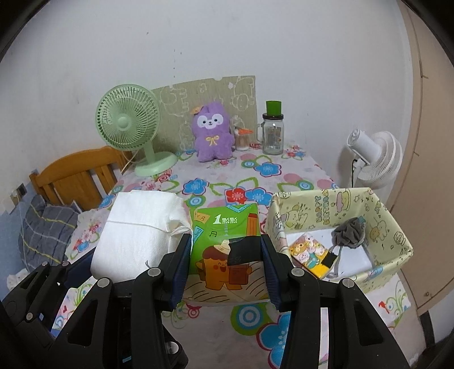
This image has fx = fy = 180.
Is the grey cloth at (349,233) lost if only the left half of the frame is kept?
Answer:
Yes
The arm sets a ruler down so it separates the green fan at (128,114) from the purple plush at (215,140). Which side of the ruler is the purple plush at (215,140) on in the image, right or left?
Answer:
Right
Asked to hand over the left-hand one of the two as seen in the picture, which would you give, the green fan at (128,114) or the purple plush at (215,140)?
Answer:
The green fan
